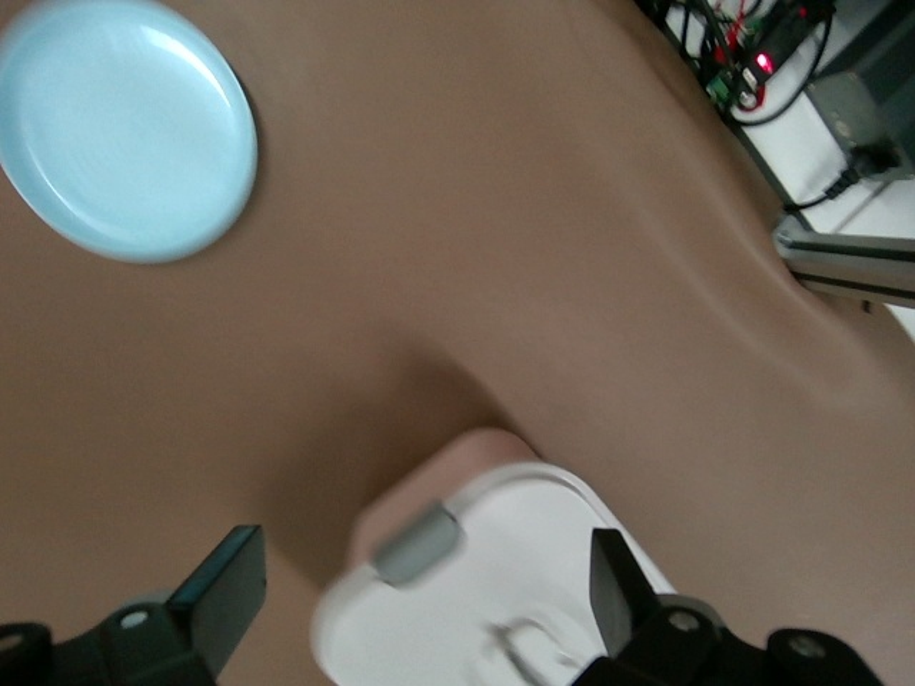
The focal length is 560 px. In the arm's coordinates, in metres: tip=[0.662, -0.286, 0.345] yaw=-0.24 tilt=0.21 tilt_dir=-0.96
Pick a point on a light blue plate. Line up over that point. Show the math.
Light blue plate: at (129, 139)
Going straight down, the gripper lands at: (387, 333)
Error right in the picture ≈ -0.191 m
Error up in the picture ≈ 0.165 m
Picture right, in the arm's axes = (cos(yaw), sin(yaw)) = (cos(-0.24), sin(-0.24)) = (0.971, -0.238)
Picture up, in the arm's axes = (-sin(yaw), cos(yaw)) = (0.238, 0.971)
Move = error right · picture right + error up · picture up = -0.191 · (0.971, -0.238) + 0.165 · (0.238, 0.971) = (-0.146, 0.206) m
Goal = tip + move = (0.662, -0.286) + (-0.146, 0.206) = (0.516, -0.080) m
Distance to move = √((-0.146)² + 0.206²) = 0.252 m
Lined up to begin with (within 0.02 m)? 0.252 ≥ 0.02, so no
